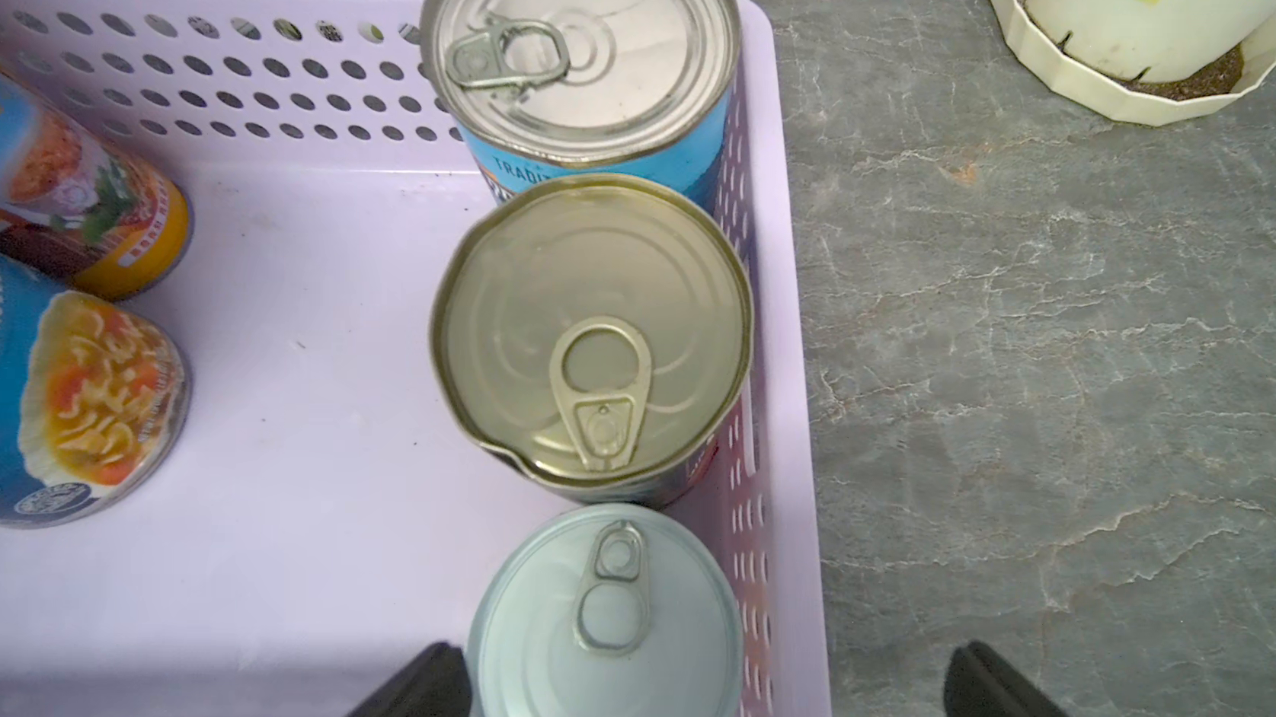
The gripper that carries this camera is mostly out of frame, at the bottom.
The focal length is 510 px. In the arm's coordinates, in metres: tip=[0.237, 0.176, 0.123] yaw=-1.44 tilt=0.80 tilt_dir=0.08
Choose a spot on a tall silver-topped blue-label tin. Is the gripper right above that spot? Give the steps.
Tall silver-topped blue-label tin: pixel (584, 52)
Going straight down, the gripper lands at: (695, 646)
Gap right in the picture ≈ -0.035 m
Gap up in the picture ≈ 0.142 m
Picture right, in the arm's axes = (cos(yaw), sin(yaw)) = (cos(-1.44), sin(-1.44)) = (0.130, -0.991)
Picture up, in the arm's axes = (-sin(yaw), cos(yaw)) = (0.991, 0.130)
Move = gap right · picture right + gap up · picture up = -0.035 · (0.130, -0.991) + 0.142 · (0.991, 0.130) = (0.136, 0.053) m
New position = tip + move = (0.237, 0.176) + (0.136, 0.053) = (0.373, 0.229) m
Distance to move = √(0.136² + 0.053²) = 0.146 m
Lined up (within 0.02 m)? 0.146 ≥ 0.02, so no
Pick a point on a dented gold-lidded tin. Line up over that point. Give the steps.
Dented gold-lidded tin: pixel (593, 335)
Going straight down, the gripper lands at: (695, 646)
Gap right in the picture ≈ -0.027 m
Gap up in the picture ≈ 0.065 m
Picture right, in the arm's axes = (cos(yaw), sin(yaw)) = (cos(-1.44), sin(-1.44)) = (0.130, -0.991)
Picture up, in the arm's axes = (-sin(yaw), cos(yaw)) = (0.991, 0.130)
Move = gap right · picture right + gap up · picture up = -0.027 · (0.130, -0.991) + 0.065 · (0.991, 0.130) = (0.061, 0.035) m
New position = tip + move = (0.237, 0.176) + (0.061, 0.035) = (0.298, 0.211) m
Distance to move = √(0.061² + 0.035²) = 0.070 m
Lined up already (within 0.02 m)? 0.070 ≥ 0.02, so no
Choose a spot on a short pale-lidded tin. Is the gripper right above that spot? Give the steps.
Short pale-lidded tin: pixel (609, 668)
Going straight down, the gripper lands at: (695, 646)
Gap right in the picture ≈ -0.023 m
Gap up in the picture ≈ -0.006 m
Picture right, in the arm's axes = (cos(yaw), sin(yaw)) = (cos(-1.44), sin(-1.44)) = (0.130, -0.991)
Picture up, in the arm's axes = (-sin(yaw), cos(yaw)) = (0.991, 0.130)
Move = gap right · picture right + gap up · picture up = -0.023 · (0.130, -0.991) + (-0.006) · (0.991, 0.130) = (-0.009, 0.022) m
New position = tip + move = (0.237, 0.176) + (-0.009, 0.022) = (0.228, 0.198) m
Distance to move = √((-0.009)² + 0.022²) = 0.024 m
Lined up (within 0.02 m)? 0.024 ≥ 0.02, so no
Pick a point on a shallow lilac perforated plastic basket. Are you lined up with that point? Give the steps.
Shallow lilac perforated plastic basket: pixel (324, 574)
Going straight down, the gripper lands at: (695, 646)
Gap right in the picture ≈ -0.140 m
Gap up in the picture ≈ 0.015 m
Picture right, in the arm's axes = (cos(yaw), sin(yaw)) = (cos(-1.44), sin(-1.44)) = (0.130, -0.991)
Picture up, in the arm's axes = (-sin(yaw), cos(yaw)) = (0.991, 0.130)
Move = gap right · picture right + gap up · picture up = -0.140 · (0.130, -0.991) + 0.015 · (0.991, 0.130) = (-0.003, 0.141) m
New position = tip + move = (0.237, 0.176) + (-0.003, 0.141) = (0.234, 0.317) m
Distance to move = √((-0.003)² + 0.141²) = 0.141 m
Lined up (within 0.02 m)? 0.141 ≥ 0.02, so no
